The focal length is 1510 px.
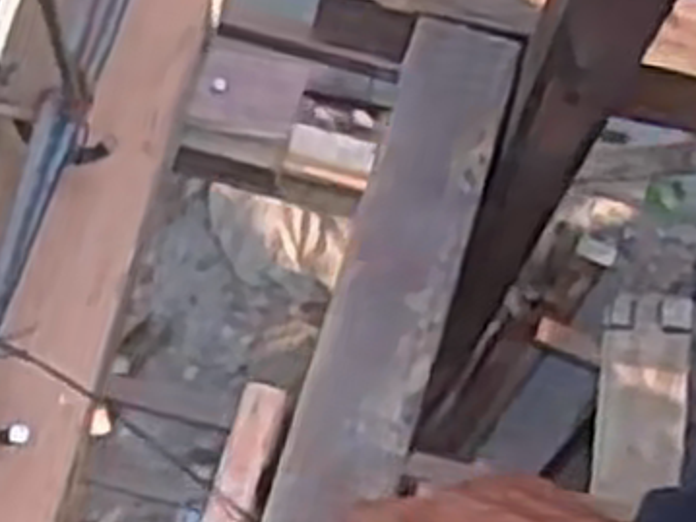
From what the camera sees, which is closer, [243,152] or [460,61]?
[460,61]

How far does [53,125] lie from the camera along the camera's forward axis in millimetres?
652

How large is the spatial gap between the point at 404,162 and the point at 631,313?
5.652 ft

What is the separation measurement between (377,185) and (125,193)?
0.160 m

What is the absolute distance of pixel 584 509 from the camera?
562 mm

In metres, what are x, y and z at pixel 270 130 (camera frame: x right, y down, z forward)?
(-0.046, -0.077, 0.904)

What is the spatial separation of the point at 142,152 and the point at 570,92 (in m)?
0.261

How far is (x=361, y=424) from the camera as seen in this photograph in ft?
2.170

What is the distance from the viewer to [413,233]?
70.0cm

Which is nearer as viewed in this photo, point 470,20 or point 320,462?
point 320,462

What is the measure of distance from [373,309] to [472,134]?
102 millimetres

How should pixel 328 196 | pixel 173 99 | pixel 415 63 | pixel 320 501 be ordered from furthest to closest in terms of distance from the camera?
pixel 328 196 > pixel 173 99 > pixel 415 63 > pixel 320 501

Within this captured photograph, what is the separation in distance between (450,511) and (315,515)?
0.308 feet

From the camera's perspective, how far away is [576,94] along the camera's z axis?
64.8cm

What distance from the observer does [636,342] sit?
2360 mm

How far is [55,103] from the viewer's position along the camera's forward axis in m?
0.651

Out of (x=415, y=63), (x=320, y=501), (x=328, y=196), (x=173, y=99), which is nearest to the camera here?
(x=320, y=501)

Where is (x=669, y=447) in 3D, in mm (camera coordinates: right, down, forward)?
(466, 270, 2224)

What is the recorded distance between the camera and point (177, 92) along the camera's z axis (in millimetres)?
832

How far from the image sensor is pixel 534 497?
1.862 ft

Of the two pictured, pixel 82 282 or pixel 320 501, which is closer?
pixel 320 501

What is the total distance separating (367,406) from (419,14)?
7.65 inches

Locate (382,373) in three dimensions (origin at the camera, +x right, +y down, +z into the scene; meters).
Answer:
(0.015, 0.050, 0.671)
